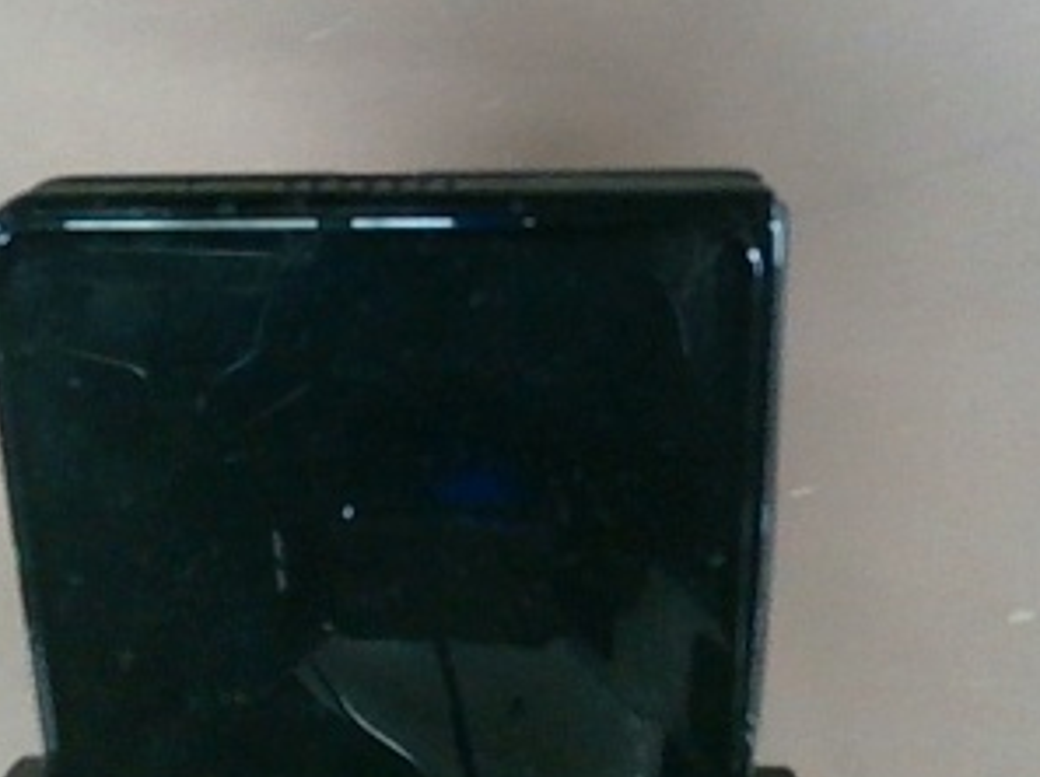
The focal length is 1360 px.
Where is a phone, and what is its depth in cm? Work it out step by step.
Position in the image: (393, 460)
Edge pixels: (36, 665), (758, 665)
Size in pixels = 758 - 36 = 722 px
Real size ≈ 6.8 cm
Depth = focal length · real size / size in pixels = 1360 · 6.8 / 722 = 12.8 cm
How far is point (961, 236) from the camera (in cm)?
26.1
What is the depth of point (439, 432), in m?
0.118
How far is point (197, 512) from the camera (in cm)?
12.2
